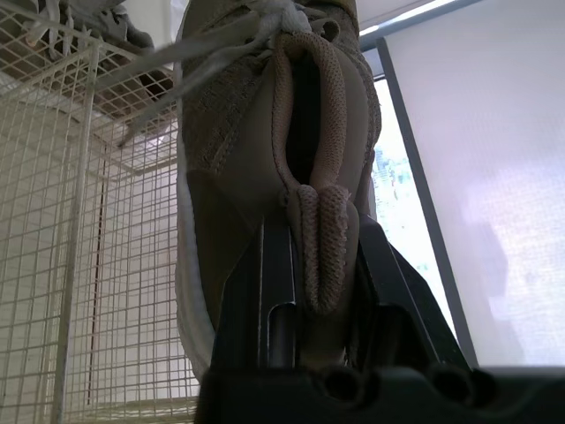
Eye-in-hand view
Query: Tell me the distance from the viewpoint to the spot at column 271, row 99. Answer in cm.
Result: 10.0cm
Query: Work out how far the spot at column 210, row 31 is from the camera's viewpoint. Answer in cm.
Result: 12.4cm
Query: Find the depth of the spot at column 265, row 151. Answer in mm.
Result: 95mm
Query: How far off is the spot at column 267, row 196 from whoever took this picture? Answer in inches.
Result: 3.5in
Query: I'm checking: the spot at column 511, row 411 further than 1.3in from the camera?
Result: Yes
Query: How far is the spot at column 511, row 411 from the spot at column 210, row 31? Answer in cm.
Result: 13.2cm
